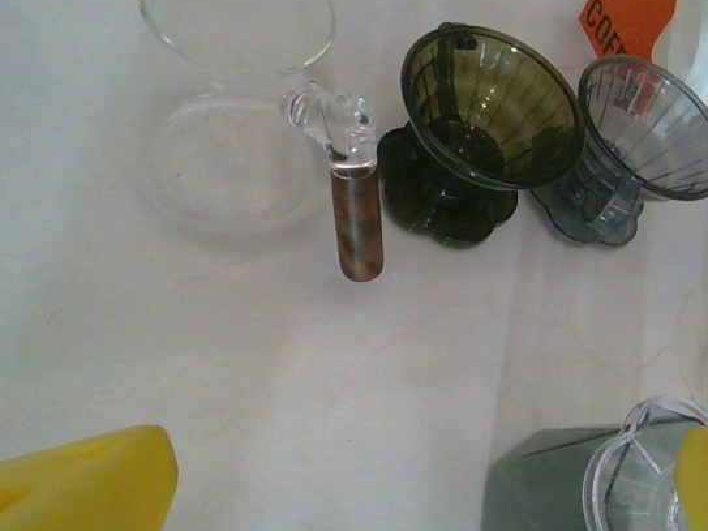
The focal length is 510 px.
[request] If the arms must not cross, with one working from the image's left and the other from its right, which object goes to the right arm, the grey dripper at pixel <651, 125> or the olive dripper at pixel <489, 94>? Return JSON.
[reply] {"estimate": "the grey dripper"}
[request] Suppose a coordinate system puts the wooden handle at pixel <355, 217> at a lower x than the grey dripper at pixel <651, 125>. Toward which image side, right or left, does x increase? Return JSON.
[reply] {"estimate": "right"}
[request] Using a camera frame where z increases straight out from the lens, is the z value of the wooden handle at pixel <355, 217> smaller than that of the grey dripper at pixel <651, 125>? Return JSON.
[reply] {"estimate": "yes"}
[request] Suppose wrapping paper unrolled sideways across the frame reached the olive dripper at pixel <489, 94> first and the wooden handle at pixel <355, 217> second. Which edge, left or right, did it start at? Return JSON.
[reply] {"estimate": "right"}
